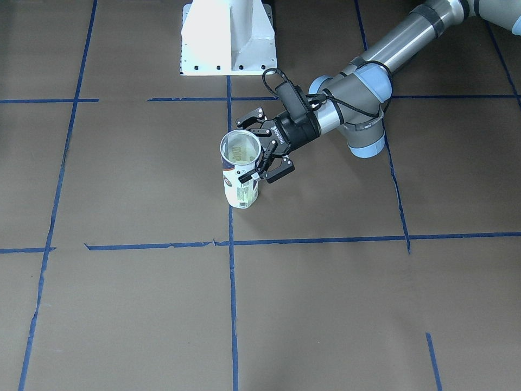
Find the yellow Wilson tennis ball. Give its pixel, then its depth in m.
(237, 151), 0.765 m
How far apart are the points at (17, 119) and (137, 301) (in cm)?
56.3
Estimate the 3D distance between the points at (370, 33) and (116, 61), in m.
0.740
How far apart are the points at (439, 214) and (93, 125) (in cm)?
87.3
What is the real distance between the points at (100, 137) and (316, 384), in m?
0.746
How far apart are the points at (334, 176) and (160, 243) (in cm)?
44.0
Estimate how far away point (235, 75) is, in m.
1.026
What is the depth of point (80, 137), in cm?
92.6
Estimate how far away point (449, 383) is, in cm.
73.5
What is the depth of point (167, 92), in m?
1.001
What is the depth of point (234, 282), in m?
0.801
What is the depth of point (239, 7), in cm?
92.4
